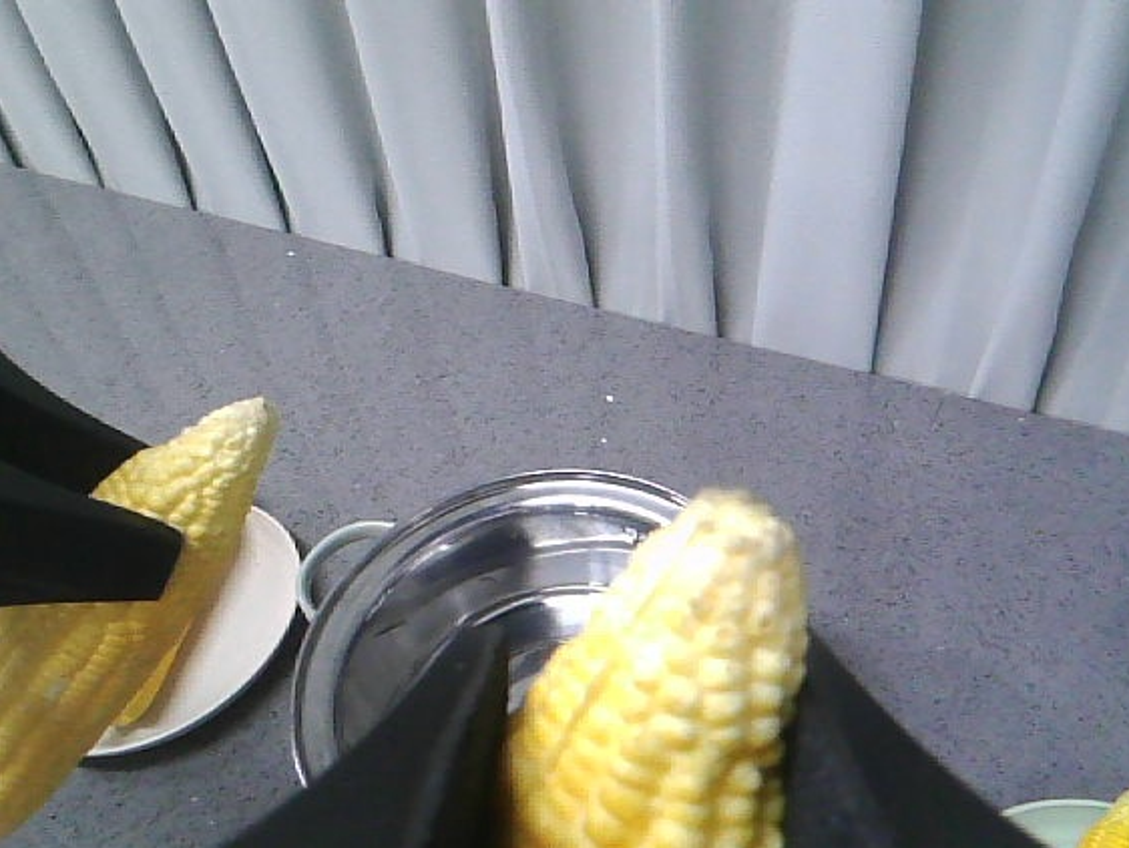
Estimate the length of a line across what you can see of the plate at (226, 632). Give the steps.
Actual size ~ 14.7 cm
Endpoints: (151, 746), (290, 539)
Apparent size = sqrt((290 - 151)**2 + (746 - 539)**2) = 249 px
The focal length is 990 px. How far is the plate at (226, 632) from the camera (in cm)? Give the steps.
Depth = focal length * actual size / apparent size = 990 * 14.7 / 249 = 58.4 cm
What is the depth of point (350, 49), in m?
0.80
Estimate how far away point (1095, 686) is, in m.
0.56
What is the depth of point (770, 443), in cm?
71.5
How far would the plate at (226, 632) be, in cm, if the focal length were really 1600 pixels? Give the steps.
Depth = focal length * actual size / apparent size = 1600 * 14.7 / 249 = 94.5 cm
